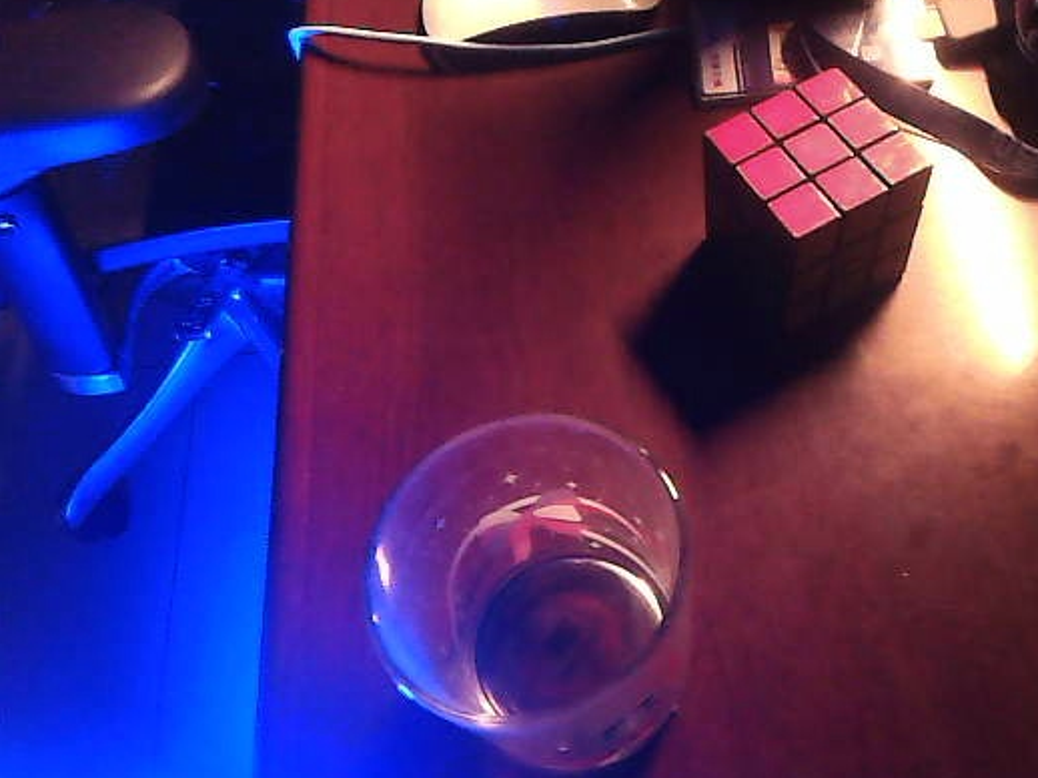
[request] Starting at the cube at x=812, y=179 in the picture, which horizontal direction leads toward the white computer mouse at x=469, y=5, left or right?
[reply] left
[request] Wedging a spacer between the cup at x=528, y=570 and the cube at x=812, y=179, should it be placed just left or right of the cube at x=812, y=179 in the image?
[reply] left
